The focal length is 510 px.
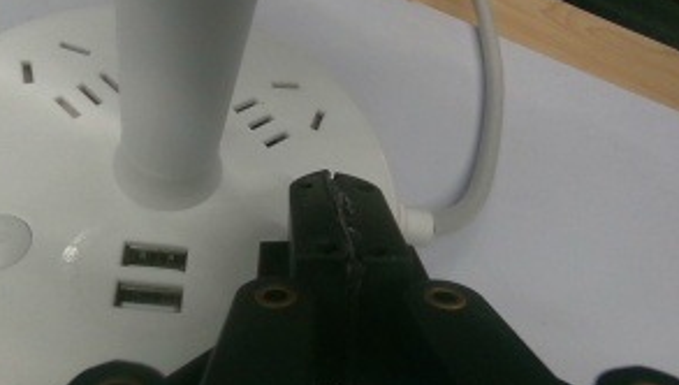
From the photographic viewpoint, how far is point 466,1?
294mm

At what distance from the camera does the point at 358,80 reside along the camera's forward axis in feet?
0.651

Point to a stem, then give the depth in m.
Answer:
(184, 42), 0.075 m

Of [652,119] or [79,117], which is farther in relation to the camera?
[652,119]

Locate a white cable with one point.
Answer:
(492,89)

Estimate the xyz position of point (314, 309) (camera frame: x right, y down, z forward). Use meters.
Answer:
(-0.004, 0.016, 0.069)

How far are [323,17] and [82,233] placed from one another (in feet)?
0.486

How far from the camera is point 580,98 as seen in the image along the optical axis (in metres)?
0.242

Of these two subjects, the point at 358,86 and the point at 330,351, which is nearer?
the point at 330,351

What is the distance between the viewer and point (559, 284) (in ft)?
0.576

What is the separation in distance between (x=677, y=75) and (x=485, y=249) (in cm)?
24.0

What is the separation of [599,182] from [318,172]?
138 mm

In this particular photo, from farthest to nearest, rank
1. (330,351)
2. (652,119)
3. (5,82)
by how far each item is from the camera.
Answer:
(652,119)
(5,82)
(330,351)

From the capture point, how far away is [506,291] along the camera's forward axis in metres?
0.166

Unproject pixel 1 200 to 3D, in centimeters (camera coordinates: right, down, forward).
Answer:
(-6.9, 0.2, 9.5)

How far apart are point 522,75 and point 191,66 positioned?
0.192m

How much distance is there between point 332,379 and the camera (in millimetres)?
77

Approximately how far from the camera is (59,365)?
0.277ft

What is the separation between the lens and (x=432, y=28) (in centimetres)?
23.3
